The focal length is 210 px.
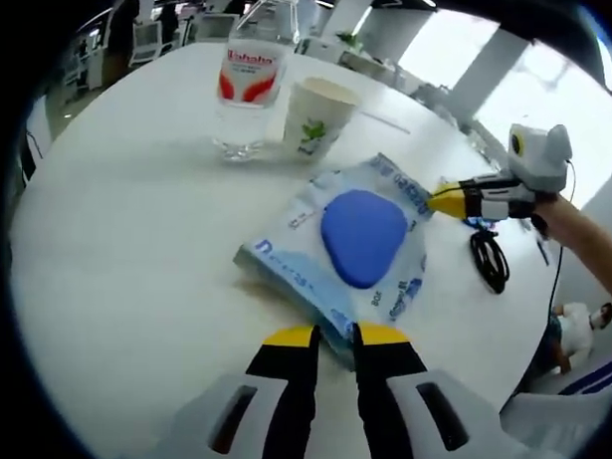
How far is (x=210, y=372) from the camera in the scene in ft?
0.304

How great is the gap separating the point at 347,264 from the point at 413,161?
0.283 metres

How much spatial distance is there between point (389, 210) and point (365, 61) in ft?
12.346

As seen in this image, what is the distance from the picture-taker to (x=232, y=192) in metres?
0.171

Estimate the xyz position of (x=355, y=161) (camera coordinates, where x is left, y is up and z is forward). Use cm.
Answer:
(-6.3, 8.8, 25.9)

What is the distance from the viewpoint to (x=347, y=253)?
15.8 cm

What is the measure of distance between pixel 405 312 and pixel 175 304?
0.570 feet

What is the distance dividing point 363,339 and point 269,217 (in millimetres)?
115

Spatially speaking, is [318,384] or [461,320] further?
[461,320]

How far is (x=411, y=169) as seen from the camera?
30.8 cm

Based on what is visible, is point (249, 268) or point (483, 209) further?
point (483, 209)

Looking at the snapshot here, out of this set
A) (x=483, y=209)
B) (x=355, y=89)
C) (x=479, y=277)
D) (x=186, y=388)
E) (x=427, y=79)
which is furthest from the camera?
(x=427, y=79)

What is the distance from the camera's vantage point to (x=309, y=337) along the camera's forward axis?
0.094m

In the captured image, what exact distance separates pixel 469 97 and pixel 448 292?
309.4 centimetres

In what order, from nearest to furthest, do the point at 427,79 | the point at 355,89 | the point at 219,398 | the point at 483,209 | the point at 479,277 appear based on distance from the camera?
the point at 219,398 < the point at 483,209 < the point at 479,277 < the point at 355,89 < the point at 427,79

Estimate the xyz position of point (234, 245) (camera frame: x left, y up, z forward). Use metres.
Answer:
(0.052, -0.011, 0.146)

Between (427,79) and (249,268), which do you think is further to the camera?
(427,79)

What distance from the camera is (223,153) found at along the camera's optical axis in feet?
0.622

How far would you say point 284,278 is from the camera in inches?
4.98

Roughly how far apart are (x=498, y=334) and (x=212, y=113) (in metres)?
0.492

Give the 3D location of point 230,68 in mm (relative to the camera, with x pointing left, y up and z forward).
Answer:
(60, 119, 115)

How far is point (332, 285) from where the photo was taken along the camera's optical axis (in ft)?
0.464

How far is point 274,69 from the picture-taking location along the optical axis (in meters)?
0.124
